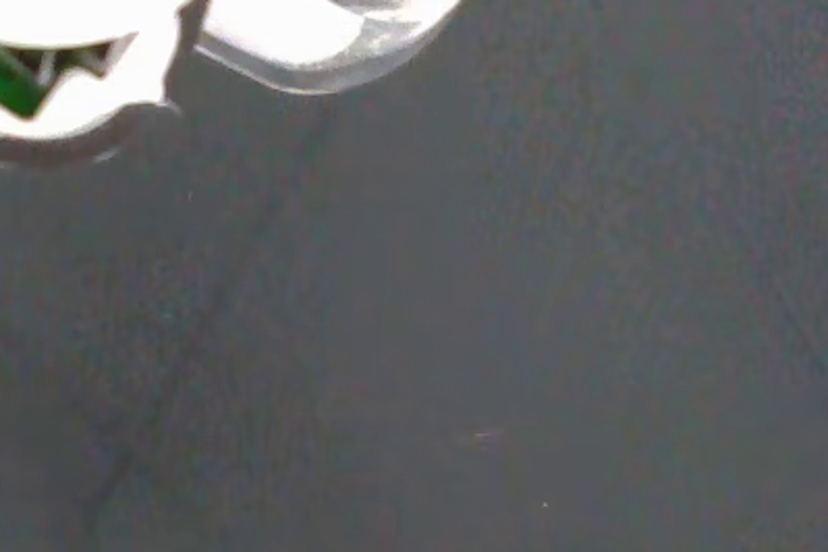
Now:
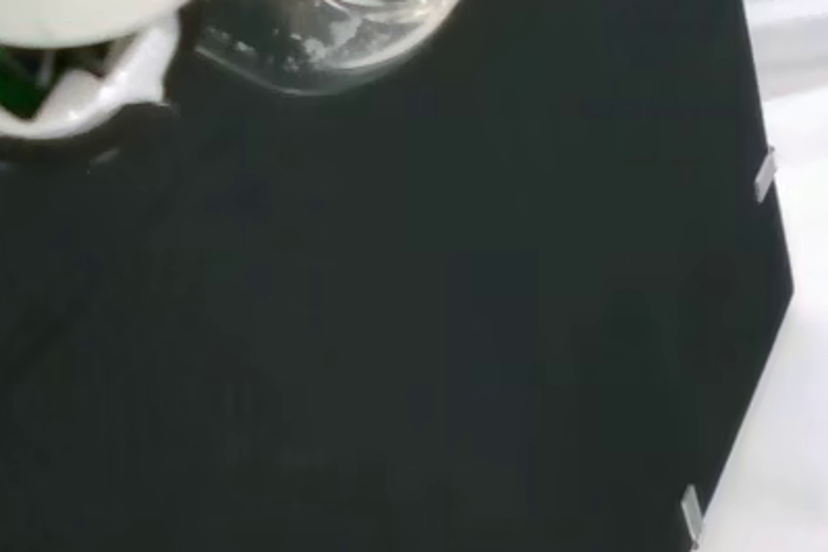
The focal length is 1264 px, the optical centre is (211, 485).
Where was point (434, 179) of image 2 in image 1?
[549, 125]
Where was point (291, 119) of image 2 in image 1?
[383, 98]
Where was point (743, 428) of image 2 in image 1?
out of view
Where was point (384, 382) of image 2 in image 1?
[546, 342]
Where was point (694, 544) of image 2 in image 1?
out of view
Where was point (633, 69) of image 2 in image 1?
out of view
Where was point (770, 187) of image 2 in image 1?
out of view
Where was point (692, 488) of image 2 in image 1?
out of view
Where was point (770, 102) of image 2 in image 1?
out of view
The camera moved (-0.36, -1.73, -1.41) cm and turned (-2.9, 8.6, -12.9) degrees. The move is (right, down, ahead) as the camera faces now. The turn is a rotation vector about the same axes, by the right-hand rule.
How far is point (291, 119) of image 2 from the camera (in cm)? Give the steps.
Match in image 1: (383, 98)
Lens distortion: small
Corrected for the turn = (383, 98) rotated by (2.9, -8.6, 12.9) degrees = (284, 61)
Parallax in y = 61 − 119 = -58 px
Pixels from centre = 61 − 485 = -424 px
Depth = (focal length × move down − pixels from centre × move ahead) ÷ parallax = (1264 × (-1.73) − (-424) × (-1.41)) ÷ (-58) = (-2186.72 − 597.84) ÷ (-58) = -2784.56 ÷ (-58) = 48.0 cm
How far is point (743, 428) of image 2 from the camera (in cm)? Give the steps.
Match in image 1: out of view, so can't triangulate
Depth ≈ 93.3 cm
